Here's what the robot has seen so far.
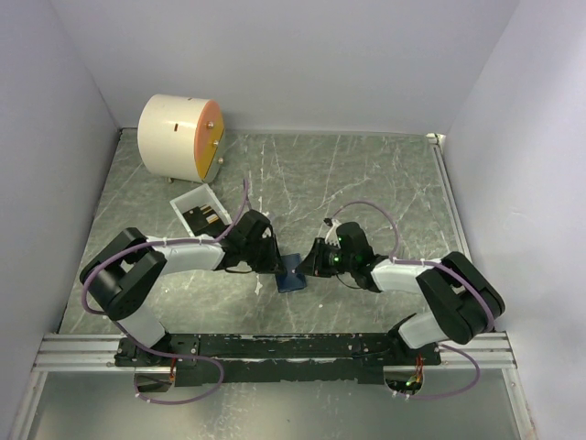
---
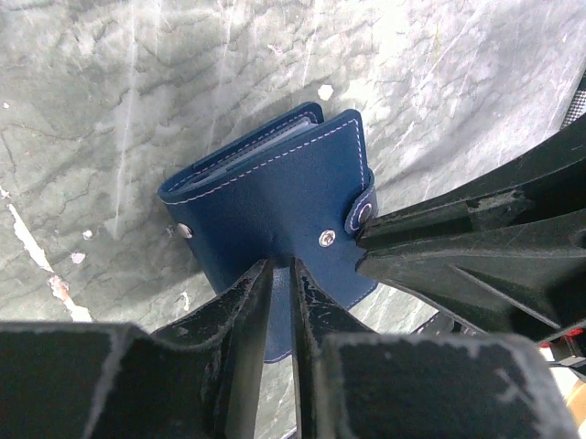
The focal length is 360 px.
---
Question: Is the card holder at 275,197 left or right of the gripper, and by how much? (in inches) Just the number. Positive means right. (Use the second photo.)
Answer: -0.3

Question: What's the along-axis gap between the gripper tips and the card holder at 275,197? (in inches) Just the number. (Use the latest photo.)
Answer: 0.4

